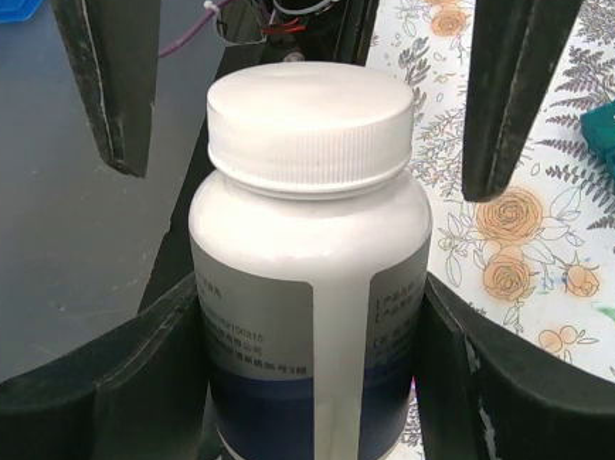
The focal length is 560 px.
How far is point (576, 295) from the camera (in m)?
0.304
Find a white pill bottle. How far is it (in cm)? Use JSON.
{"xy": [311, 218], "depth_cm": 9.8}
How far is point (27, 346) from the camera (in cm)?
41.8
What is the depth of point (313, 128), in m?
0.090
